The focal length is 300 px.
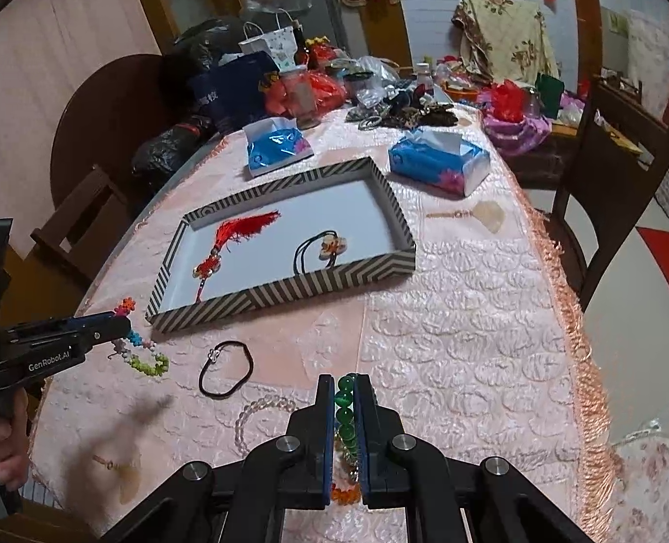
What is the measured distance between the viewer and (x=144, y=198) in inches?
36.27

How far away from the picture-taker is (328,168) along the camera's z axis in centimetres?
45.6

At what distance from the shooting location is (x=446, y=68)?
2015mm

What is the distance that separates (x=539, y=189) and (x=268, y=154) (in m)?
1.782

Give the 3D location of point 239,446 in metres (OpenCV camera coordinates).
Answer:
(-0.086, 0.153, 0.223)

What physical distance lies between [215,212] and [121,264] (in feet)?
0.818

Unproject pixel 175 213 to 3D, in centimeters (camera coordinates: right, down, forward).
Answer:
(-34.2, -13.3, 57.5)

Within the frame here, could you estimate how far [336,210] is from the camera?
42.2 centimetres

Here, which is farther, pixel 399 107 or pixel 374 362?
pixel 399 107

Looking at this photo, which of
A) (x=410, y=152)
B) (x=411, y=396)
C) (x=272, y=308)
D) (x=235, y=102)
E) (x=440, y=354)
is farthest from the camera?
(x=235, y=102)

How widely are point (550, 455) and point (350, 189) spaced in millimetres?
427

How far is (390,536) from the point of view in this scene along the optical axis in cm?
15.0

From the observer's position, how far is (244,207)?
481 millimetres

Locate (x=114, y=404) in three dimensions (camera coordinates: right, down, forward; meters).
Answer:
(-0.284, 0.160, 0.278)

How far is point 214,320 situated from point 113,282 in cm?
32.3

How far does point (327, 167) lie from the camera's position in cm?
45.5

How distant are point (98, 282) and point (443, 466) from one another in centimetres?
68.7

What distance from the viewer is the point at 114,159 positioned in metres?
0.931

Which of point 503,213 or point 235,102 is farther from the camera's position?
point 235,102

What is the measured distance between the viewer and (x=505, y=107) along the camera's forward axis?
4.419 ft

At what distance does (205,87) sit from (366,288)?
0.898 m

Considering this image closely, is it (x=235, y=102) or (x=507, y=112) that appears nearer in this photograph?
(x=235, y=102)

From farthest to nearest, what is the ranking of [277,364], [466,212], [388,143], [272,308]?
[388,143], [466,212], [272,308], [277,364]
